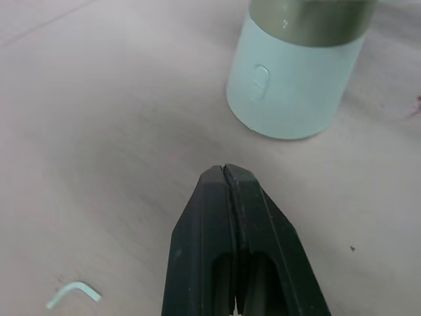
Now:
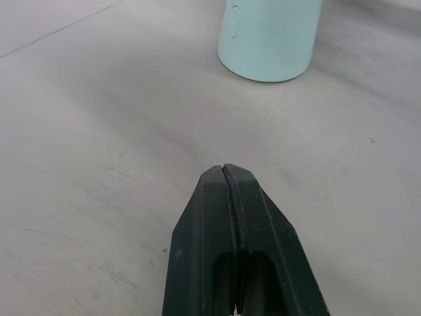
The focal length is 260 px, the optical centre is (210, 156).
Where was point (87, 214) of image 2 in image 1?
[127, 152]
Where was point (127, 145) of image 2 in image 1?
[160, 99]
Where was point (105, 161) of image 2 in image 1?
[141, 111]
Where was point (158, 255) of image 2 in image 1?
[185, 186]
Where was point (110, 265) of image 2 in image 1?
[146, 191]
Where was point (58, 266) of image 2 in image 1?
[106, 189]
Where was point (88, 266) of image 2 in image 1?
[129, 190]
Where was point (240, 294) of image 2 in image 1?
on the gripper
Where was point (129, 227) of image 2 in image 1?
[162, 163]
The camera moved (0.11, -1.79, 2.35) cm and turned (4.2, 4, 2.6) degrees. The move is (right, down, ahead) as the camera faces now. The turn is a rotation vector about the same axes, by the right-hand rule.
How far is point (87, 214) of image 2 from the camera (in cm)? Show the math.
In image 1: (127, 152)
Lens distortion: small
Without the rotation = (127, 152) rotated by (-4.2, -4, -2.6) degrees = (107, 176)
Shift in y = 176 - 214 = -38 px
Pixels from centre = 176 - 156 = 20 px
Depth = (focal length × move down - pixels from centre × move ahead) / shift = (260 × (-1.79) - 20 × 2.35) / (-38) = (-465.4 - 47) / (-38) = -512.4 / (-38) = 13.5 cm
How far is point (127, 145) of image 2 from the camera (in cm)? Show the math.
In image 1: (160, 99)
Lens distortion: small
Without the rotation = (160, 99) rotated by (-4.2, -4, -2.6) degrees = (140, 121)
Shift in y = 121 - 145 = -24 px
Pixels from centre = 121 - 156 = -35 px
Depth = (focal length × move down - pixels from centre × move ahead) / shift = (260 × (-1.79) - (-35) × 2.35) / (-24) = (-465.4 - (-82.25)) / (-24) = -383.15 / (-24) = 16.0 cm
